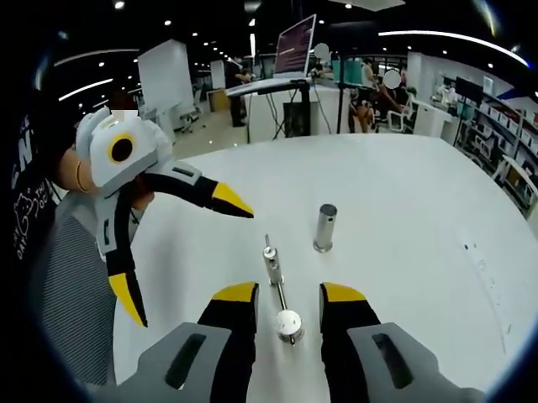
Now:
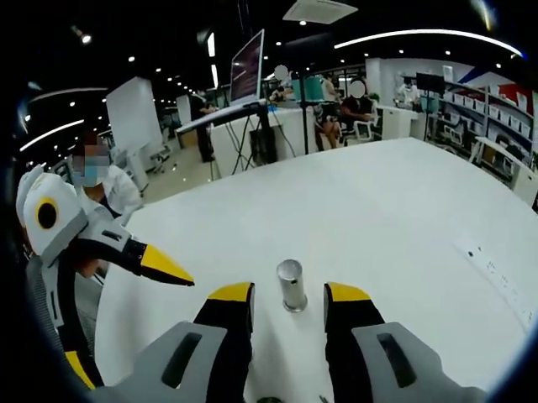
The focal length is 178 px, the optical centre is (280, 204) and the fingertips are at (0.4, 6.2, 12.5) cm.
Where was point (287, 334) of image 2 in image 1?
[312, 270]
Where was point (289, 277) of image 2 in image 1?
[328, 214]
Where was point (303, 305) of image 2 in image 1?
[328, 247]
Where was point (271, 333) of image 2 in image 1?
[298, 268]
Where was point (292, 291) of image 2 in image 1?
[326, 230]
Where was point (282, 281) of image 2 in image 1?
[321, 217]
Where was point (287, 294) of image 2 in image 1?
[320, 232]
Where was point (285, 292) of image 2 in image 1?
[319, 230]
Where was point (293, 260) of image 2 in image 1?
[332, 205]
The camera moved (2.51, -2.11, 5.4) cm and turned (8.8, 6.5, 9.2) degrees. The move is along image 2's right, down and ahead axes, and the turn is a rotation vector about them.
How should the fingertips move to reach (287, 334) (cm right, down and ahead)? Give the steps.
Same point in image 1: (312, 270)
Lens distortion: too large to triangulate
Estimated depth ≈ 13.6 cm
Right of the camera ≈ 0.6 cm
Down from the camera ≈ 12.3 cm
Offset = (right, down, depth) - fingertips = (0.6, 12.3, 13.6) - (0.4, 6.2, 12.5) = (0.2, 6.1, 1.1) cm
Is that point where the fingertips would close? no
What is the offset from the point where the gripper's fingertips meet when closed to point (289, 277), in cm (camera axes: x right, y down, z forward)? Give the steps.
Same point in image 1: (328, 214)
Lens distortion: too large to triangulate
Estimated depth ≈ 12.5 cm
Right of the camera ≈ 0.6 cm
Down from the camera ≈ 5.5 cm
Offset = (right, down, depth) - fingertips = (0.6, 5.5, 12.5) - (0.4, 6.2, 12.5) = (0.2, -0.7, 0.0) cm
Is that point where the fingertips would close? yes
